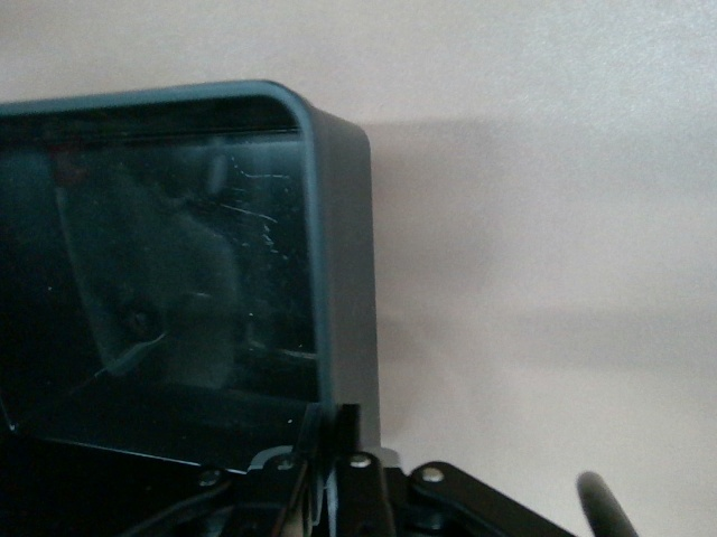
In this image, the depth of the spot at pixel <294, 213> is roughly 230 mm.
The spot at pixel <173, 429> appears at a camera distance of 275 mm.
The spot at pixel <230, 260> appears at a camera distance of 246 mm.
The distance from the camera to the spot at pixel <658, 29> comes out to 186 mm.
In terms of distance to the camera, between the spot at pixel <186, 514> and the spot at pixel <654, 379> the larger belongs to the spot at pixel <654, 379>.
